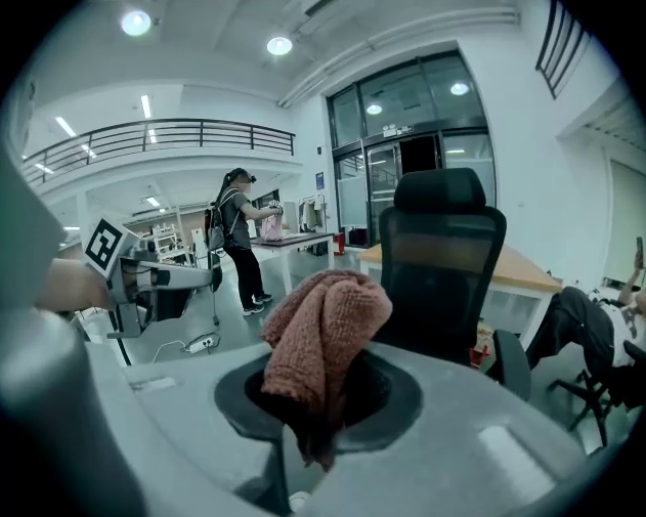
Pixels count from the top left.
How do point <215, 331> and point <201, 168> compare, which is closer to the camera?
point <215, 331>
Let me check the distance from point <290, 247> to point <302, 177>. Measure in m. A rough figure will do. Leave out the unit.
3.5
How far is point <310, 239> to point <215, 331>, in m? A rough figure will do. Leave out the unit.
1.4
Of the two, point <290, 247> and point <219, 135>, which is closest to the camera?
point <290, 247>
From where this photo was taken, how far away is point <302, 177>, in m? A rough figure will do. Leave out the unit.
4.1
